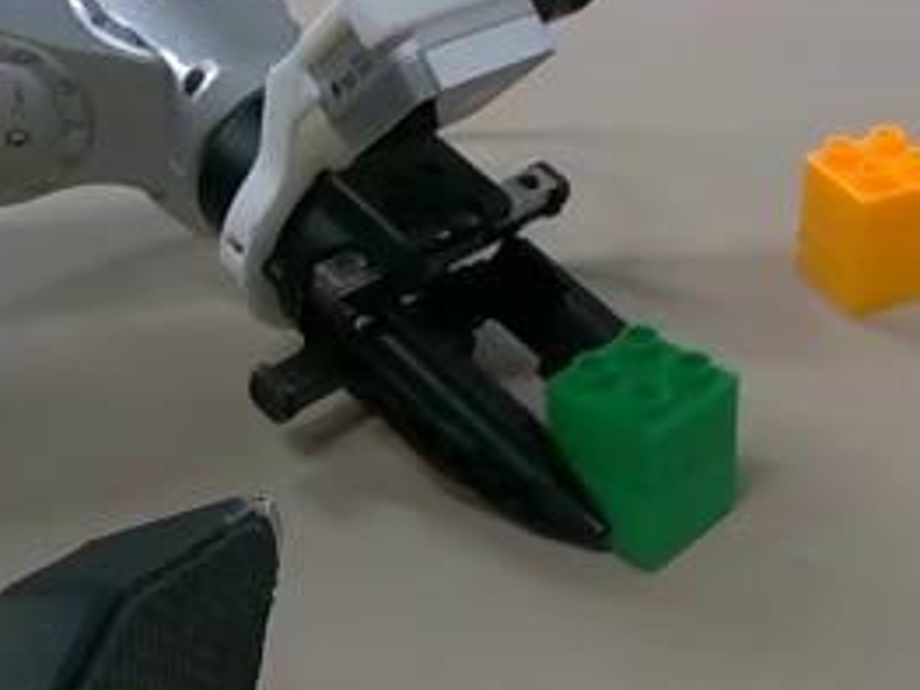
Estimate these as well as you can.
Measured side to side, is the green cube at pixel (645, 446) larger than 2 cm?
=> yes
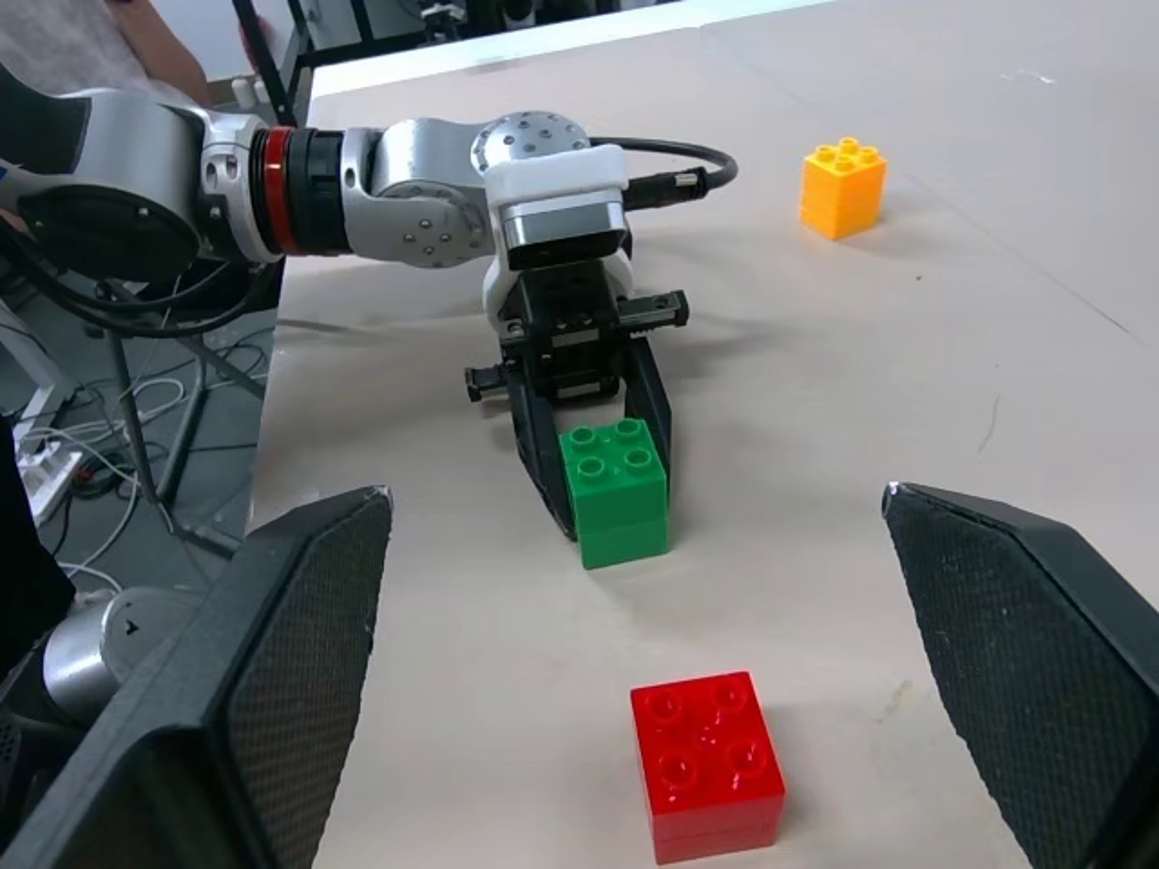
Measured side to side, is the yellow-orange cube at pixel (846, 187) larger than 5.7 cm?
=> no
